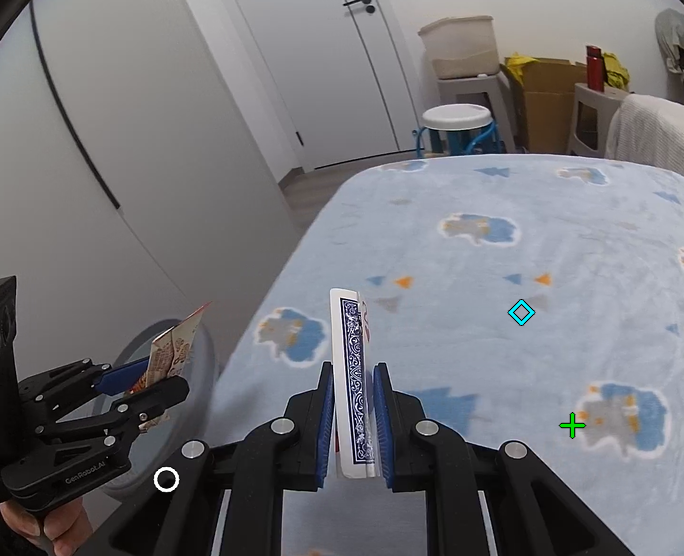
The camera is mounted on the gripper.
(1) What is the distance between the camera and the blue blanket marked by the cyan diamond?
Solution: 20.2 cm
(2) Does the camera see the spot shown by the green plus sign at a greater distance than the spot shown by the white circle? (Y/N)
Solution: Y
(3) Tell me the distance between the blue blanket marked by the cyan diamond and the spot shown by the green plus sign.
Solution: 10.1 cm
